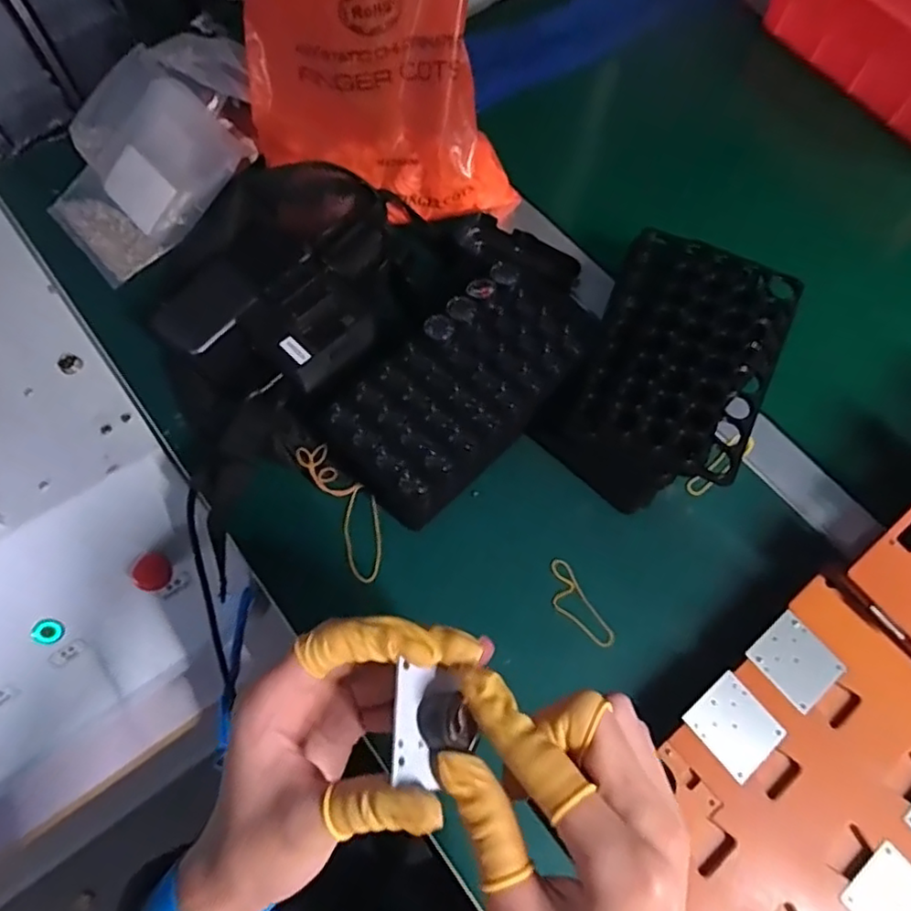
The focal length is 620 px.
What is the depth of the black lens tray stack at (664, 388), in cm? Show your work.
Opposite edges: (746, 259), (610, 505)
Actual size: about 22.1 cm
Size in pixels = sqrt((746 - 610)^2 + (505 - 259)^2) = 281 px
Distance = focal length * actual size / size in pixels = 620 * 22.1 / 281 = 48.8 cm
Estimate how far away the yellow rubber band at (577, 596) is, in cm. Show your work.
Opposite edges: (551, 560), (609, 648)
Actual size: about 7.6 cm
Size in pixels = sqrt((609 - 551)^2 + (648 - 560)^2) = 105 px
Distance = focal length * actual size / size in pixels = 620 * 7.6 / 105 = 44.9 cm
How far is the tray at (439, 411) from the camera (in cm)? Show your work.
Opposite edges: (363, 486), (566, 293)
Actual size: about 21.5 cm
Size in pixels = sqrt((566 - 363)^2 + (486 - 293)^2) = 280 px
Distance = focal length * actual size / size in pixels = 620 * 21.5 / 280 = 47.6 cm
